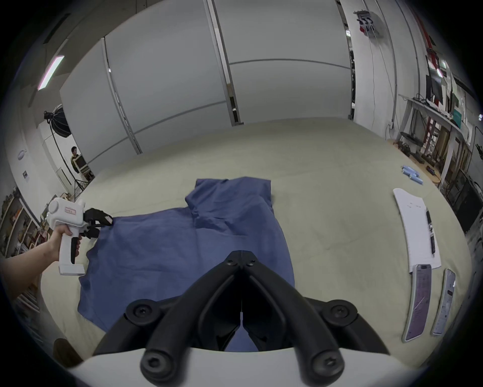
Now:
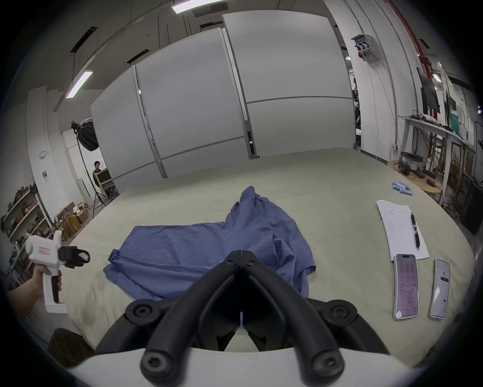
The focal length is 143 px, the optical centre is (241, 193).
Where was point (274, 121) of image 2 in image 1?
[261, 84]
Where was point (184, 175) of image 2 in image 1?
[156, 150]
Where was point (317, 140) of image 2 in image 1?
[309, 108]
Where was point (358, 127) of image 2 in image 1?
[353, 100]
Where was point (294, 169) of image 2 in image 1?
[287, 139]
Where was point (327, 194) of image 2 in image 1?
[334, 175]
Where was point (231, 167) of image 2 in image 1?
[209, 136]
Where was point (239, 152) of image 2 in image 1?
[220, 119]
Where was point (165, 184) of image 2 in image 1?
[138, 160]
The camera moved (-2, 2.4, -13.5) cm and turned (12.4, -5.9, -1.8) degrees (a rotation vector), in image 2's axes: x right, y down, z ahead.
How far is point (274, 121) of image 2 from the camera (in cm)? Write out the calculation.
In image 1: (261, 84)
Lens distortion: too large to triangulate
Depth by eye: about 118.7 cm
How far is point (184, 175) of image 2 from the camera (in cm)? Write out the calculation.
In image 1: (156, 150)
Lens distortion: too large to triangulate
Depth by eye: about 100.0 cm
